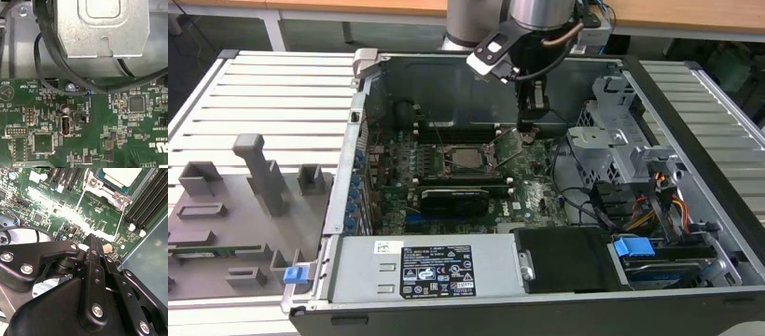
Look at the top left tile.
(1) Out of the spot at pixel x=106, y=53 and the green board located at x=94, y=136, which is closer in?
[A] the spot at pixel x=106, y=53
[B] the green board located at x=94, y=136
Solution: [A]
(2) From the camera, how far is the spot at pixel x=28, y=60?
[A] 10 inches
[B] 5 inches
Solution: [A]
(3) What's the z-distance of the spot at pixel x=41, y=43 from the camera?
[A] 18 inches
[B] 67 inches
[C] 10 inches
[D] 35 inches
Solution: [C]
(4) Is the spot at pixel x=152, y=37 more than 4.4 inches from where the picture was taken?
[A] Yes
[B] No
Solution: [A]
